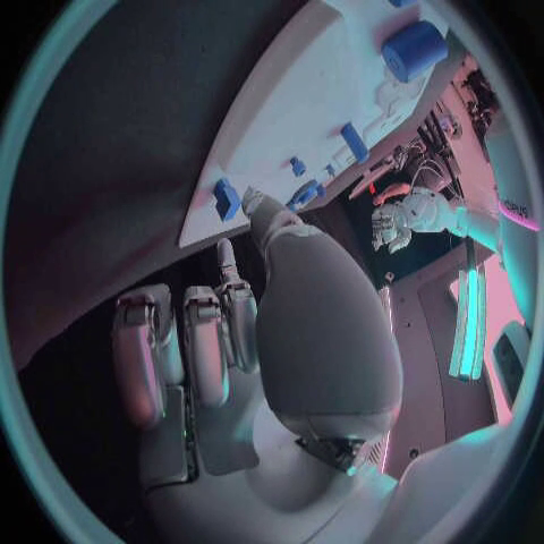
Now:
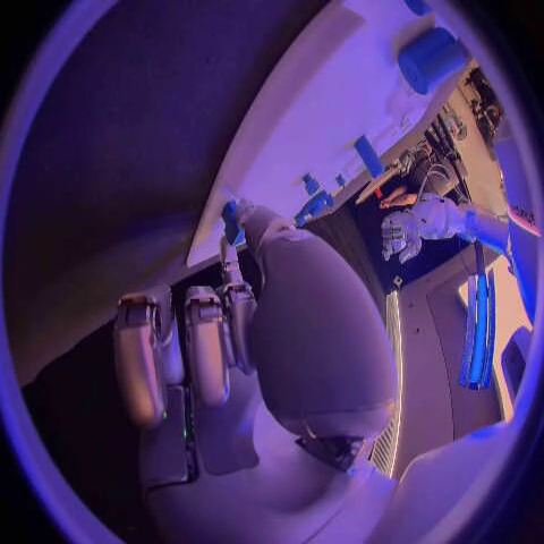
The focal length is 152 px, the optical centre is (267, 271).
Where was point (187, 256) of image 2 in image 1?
[179, 237]
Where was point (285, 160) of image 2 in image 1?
[272, 140]
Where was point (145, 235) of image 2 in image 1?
[139, 210]
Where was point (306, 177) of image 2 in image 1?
[293, 159]
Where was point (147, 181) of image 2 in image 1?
[144, 155]
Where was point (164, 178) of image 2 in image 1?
[160, 153]
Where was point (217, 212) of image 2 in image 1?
[208, 189]
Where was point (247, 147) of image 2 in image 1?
[237, 126]
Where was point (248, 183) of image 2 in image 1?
[238, 159]
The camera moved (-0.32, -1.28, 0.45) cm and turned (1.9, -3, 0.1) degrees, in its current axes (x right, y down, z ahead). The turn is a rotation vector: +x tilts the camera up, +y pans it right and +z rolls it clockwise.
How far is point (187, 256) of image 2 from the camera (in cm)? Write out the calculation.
Match in image 1: (179, 237)
Lens distortion: too large to triangulate
Depth ≈ 16.8 cm
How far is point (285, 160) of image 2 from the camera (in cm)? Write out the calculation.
Match in image 1: (272, 140)
Lens distortion: too large to triangulate
Depth ≈ 9.4 cm
